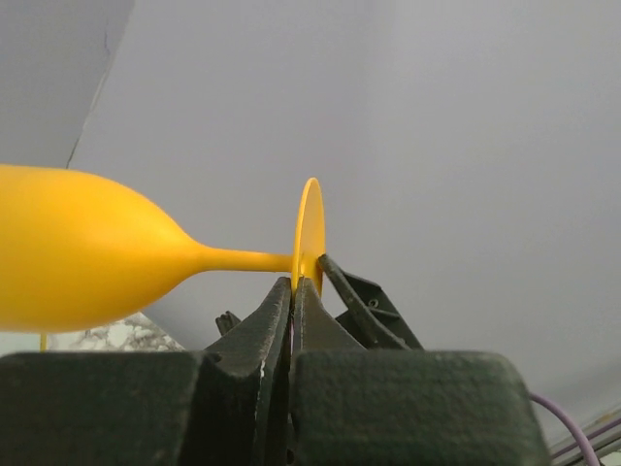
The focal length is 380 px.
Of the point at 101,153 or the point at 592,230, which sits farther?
the point at 101,153

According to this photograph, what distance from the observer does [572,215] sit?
52.9 cm

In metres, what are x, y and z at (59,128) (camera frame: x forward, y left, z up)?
(0.665, 0.450, 0.193)

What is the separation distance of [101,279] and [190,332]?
2.414ft

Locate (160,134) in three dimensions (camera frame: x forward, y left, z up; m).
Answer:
(0.667, 0.270, 0.182)

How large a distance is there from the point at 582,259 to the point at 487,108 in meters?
0.263

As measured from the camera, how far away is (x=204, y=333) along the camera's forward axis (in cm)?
80.9

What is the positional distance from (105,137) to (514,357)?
0.829 meters

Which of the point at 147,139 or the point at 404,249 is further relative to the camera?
the point at 147,139

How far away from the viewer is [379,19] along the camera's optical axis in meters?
0.505

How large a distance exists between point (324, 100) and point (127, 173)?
0.408 metres

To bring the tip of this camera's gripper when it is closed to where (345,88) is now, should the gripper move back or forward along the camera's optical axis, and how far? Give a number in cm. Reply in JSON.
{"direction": "forward", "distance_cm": 40.0}

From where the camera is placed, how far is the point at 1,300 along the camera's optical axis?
0.378ft

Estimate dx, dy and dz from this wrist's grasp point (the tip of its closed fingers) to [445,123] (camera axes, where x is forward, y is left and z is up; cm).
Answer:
(38.0, -19.1, 17.8)

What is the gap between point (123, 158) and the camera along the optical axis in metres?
0.708

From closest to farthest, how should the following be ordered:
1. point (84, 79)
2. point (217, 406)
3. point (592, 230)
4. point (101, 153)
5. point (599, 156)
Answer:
point (217, 406), point (599, 156), point (592, 230), point (84, 79), point (101, 153)

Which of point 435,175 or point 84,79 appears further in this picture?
point 84,79

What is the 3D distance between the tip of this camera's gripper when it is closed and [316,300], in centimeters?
3.4

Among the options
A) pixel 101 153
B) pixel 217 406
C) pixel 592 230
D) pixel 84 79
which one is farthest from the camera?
pixel 101 153

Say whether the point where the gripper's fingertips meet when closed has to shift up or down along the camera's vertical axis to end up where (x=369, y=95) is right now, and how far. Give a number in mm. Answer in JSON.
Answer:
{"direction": "up", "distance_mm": 222}

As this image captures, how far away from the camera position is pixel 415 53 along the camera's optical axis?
19.97 inches

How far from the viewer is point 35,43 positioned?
0.516 meters

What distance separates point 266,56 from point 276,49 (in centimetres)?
1.8

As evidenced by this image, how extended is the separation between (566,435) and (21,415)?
851mm

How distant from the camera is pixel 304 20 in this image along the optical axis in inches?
20.94

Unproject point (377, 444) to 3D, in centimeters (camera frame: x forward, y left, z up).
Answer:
(2.9, -0.5, -1.6)

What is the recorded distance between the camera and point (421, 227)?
1.952 ft
